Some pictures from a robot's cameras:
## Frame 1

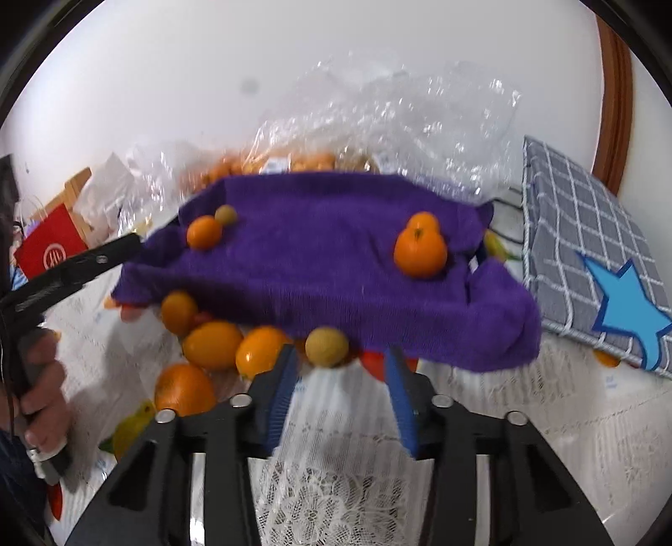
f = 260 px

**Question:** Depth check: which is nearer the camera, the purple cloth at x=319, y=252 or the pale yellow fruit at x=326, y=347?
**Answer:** The pale yellow fruit is closer.

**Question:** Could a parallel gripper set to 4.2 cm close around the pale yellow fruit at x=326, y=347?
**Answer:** Yes

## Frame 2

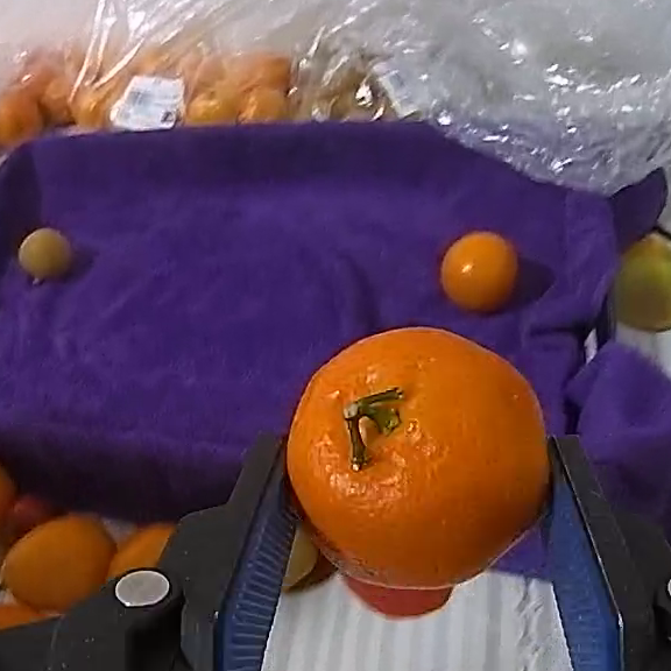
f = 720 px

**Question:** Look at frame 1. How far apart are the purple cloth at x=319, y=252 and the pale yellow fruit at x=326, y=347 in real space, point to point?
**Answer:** About 10.9 cm apart.

